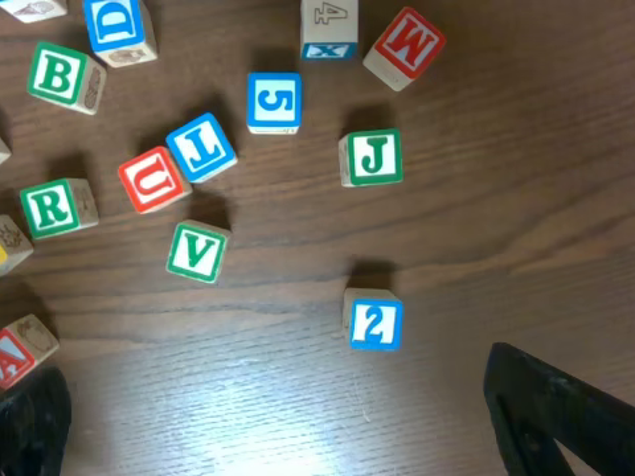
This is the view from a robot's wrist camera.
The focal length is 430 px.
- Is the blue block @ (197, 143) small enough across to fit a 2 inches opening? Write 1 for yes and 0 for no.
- 1
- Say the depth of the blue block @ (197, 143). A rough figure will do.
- 10 inches.
